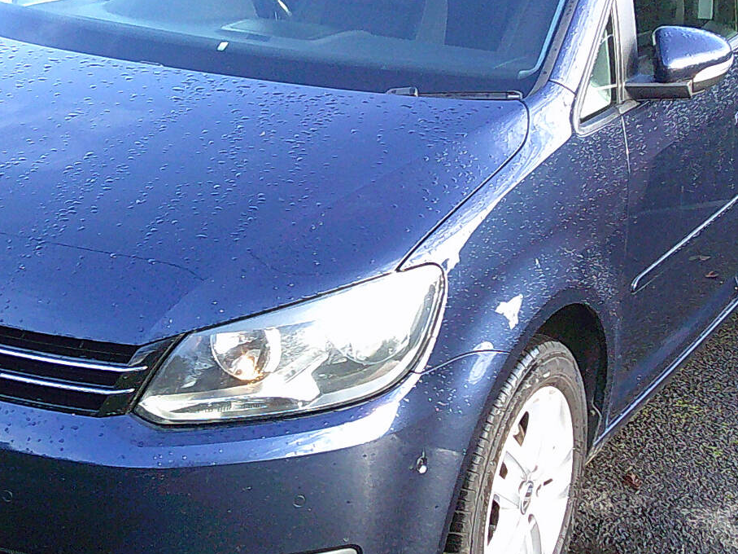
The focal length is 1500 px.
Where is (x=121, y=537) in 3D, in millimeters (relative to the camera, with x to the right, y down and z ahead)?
(-414, 435, 2511)

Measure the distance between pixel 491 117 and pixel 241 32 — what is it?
766 mm

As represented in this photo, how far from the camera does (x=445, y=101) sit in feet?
10.4

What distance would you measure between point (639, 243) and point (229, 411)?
132 cm

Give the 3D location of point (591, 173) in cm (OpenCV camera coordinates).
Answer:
(48, -22, 324)

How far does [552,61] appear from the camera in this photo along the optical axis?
3.28 meters

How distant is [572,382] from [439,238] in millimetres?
609

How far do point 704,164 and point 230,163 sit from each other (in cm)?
148

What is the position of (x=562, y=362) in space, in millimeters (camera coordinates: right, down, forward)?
(404, 179, 3143)

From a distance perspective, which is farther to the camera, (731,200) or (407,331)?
(731,200)

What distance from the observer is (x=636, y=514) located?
3.93 m

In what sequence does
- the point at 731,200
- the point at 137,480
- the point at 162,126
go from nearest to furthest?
the point at 137,480 < the point at 162,126 < the point at 731,200

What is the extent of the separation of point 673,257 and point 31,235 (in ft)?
5.66

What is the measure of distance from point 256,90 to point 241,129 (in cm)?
21

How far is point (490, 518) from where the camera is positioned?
9.79 feet

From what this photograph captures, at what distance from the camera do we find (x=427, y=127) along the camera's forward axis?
3.06 m

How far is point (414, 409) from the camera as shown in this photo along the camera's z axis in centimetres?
265

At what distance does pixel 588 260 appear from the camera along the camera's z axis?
10.5ft

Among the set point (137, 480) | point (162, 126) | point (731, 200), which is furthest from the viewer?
point (731, 200)

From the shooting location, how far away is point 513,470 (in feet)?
9.99

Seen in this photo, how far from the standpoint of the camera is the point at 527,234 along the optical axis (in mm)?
2965

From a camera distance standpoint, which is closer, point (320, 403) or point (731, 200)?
point (320, 403)
